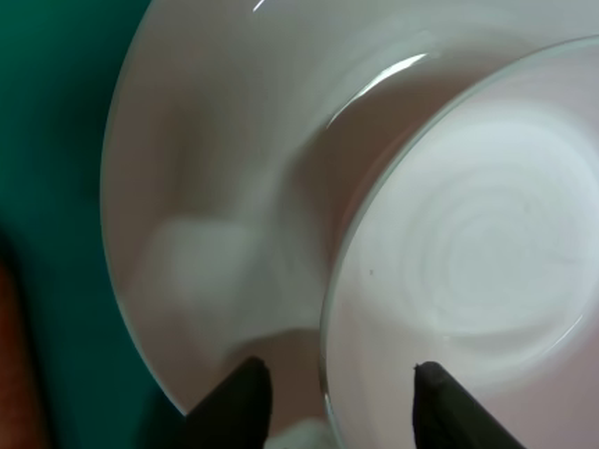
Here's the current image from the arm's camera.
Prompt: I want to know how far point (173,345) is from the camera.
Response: 0.126 m

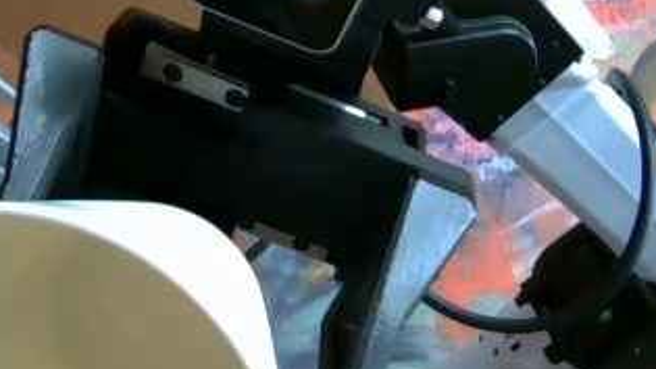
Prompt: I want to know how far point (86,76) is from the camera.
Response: 0.172 m

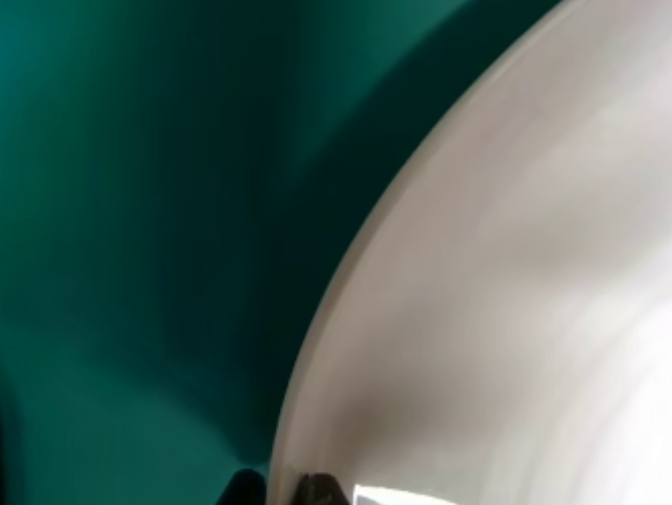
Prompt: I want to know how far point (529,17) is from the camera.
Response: 0.083 m

